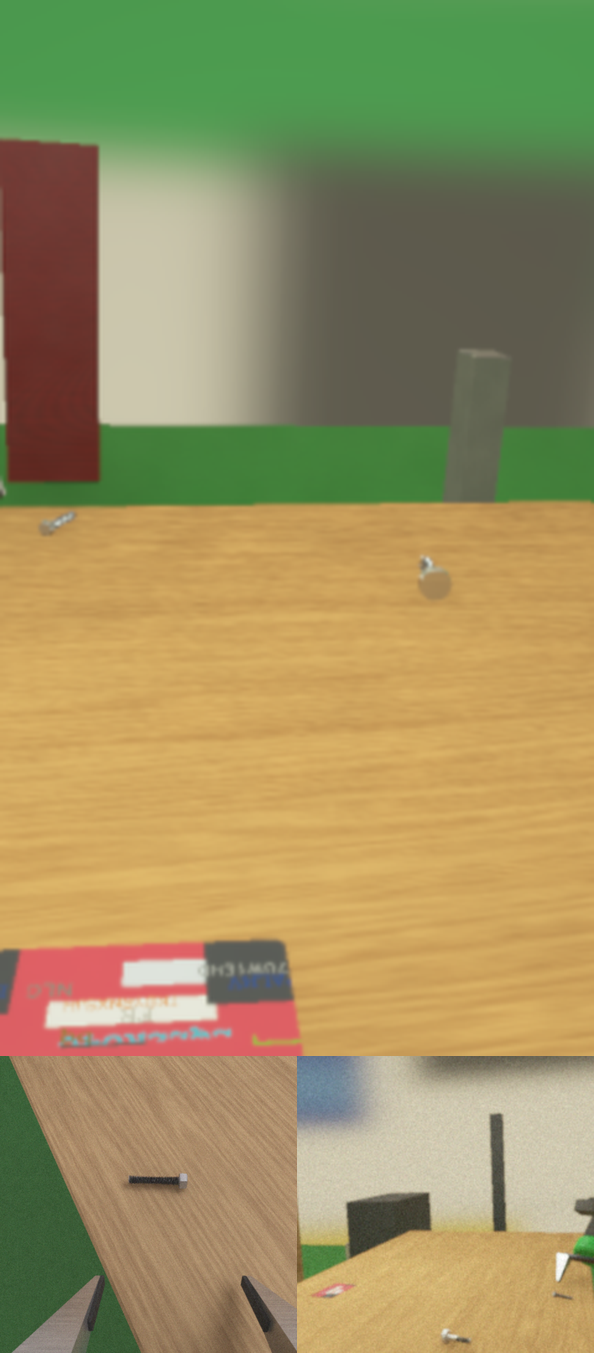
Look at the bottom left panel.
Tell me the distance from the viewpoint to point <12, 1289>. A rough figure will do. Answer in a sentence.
The depth is 92 centimeters.

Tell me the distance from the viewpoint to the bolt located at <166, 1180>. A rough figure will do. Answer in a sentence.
The depth is 15 centimeters.

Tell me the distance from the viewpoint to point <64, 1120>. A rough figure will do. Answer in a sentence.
The depth is 18 centimeters.

